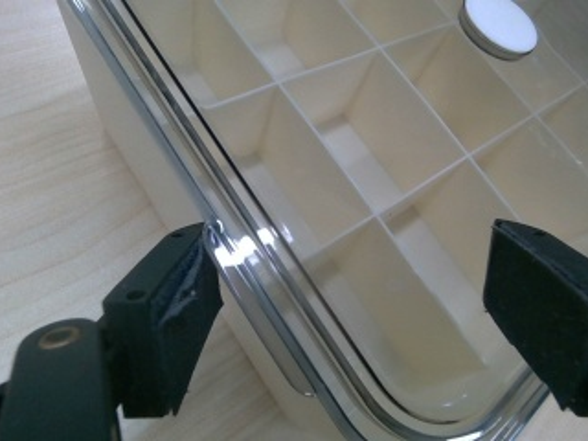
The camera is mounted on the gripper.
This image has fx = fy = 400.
### So how far away from us is the disc @ column 498, row 24 in this picture? Roughly is fine.
6 in

### How far from the camera would you say the spot at pixel column 195, row 118 is? Roughly is fine.
3 in

### what is distance of the spot at pixel column 175, row 370 to the camera
Roughly is fine.
3 in

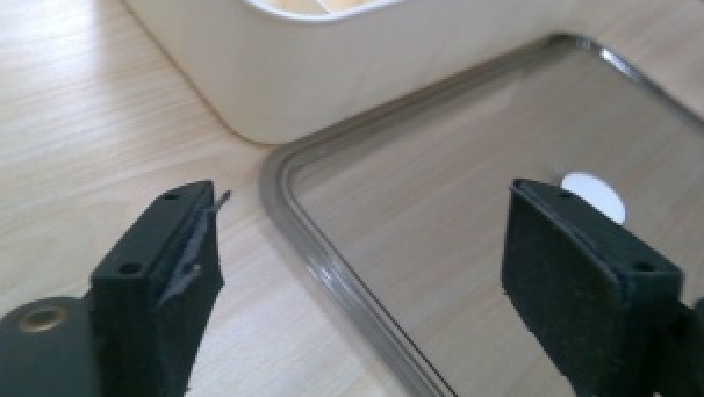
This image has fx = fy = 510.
### So how far away from us is the spot at pixel column 661, row 170 in this picture? Roughly is fine.
12 in

### How far from the camera would you say the box @ column 286, row 56 is? Roughly is fine.
7 in

### what is distance of the spot at pixel column 354, row 307 to the camera
Roughly is fine.
8 in

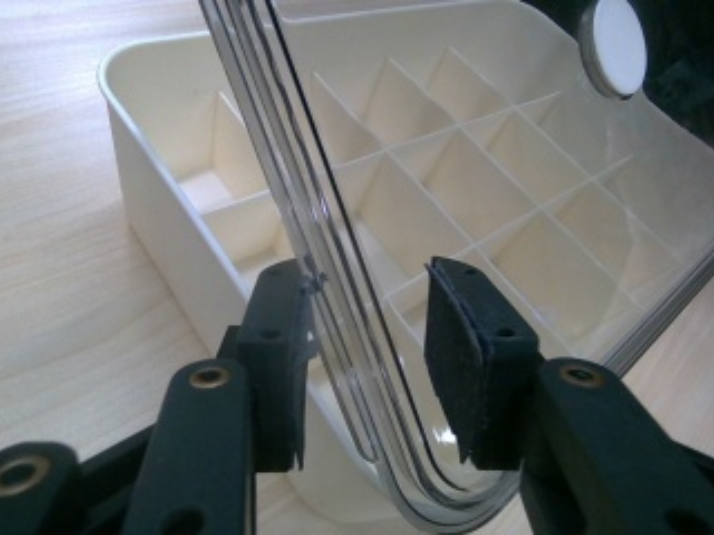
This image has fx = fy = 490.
### So how far away from us is the spot at pixel column 512, row 221 in this picture? Roughly is fine.
10 in

### How far from the camera would you say the box @ column 150, row 212 is? Roughly is fine.
7 in

### what is distance of the spot at pixel column 63, row 154 to the camera
Roughly is fine.
9 in

